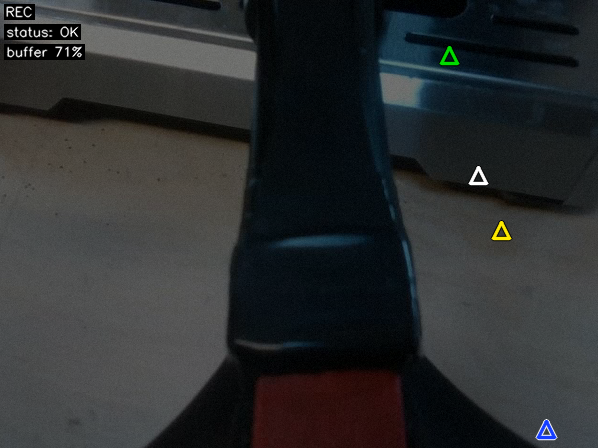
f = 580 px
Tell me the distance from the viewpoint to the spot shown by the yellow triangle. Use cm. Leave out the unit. 26.4
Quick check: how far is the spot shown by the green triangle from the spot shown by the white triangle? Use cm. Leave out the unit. 5.1
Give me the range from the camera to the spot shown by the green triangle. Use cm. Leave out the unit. 23.2
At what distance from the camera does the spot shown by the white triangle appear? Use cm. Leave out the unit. 24.6
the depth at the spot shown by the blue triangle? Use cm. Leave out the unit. 22.8
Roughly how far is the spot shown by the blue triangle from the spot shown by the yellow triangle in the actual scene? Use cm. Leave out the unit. 8.6
